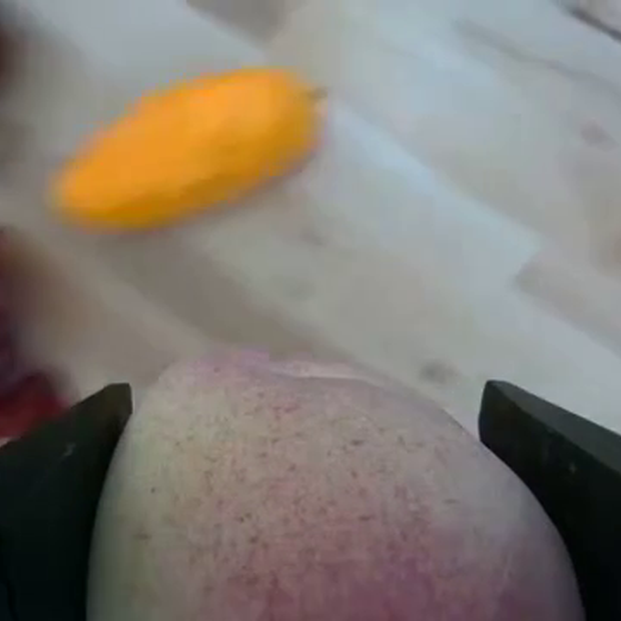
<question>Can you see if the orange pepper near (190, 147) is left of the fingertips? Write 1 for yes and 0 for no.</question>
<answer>1</answer>
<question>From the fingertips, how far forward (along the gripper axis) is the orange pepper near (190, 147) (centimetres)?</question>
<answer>Around 13 centimetres.</answer>
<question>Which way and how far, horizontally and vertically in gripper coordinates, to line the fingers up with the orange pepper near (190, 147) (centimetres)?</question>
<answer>3 centimetres left and 4 centimetres up.</answer>
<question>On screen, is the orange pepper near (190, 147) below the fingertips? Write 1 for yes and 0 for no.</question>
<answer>0.</answer>
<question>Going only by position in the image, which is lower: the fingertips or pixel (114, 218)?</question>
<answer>The fingertips.</answer>
